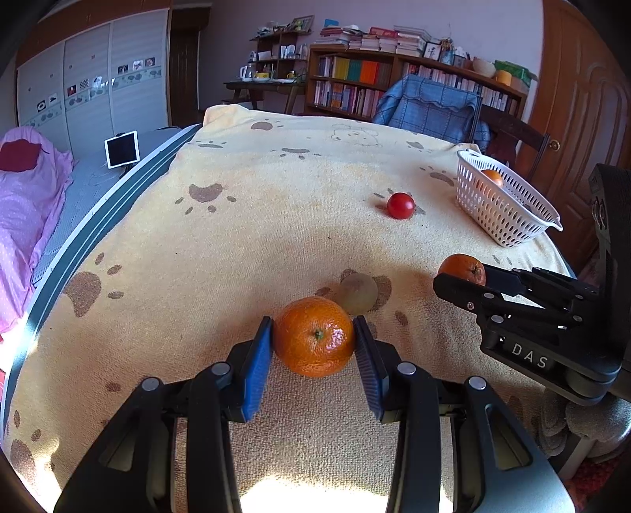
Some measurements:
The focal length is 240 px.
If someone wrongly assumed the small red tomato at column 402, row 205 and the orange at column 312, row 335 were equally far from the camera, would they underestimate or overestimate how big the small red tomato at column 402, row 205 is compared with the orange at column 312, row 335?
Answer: underestimate
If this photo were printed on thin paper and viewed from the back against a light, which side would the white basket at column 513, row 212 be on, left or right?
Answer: left
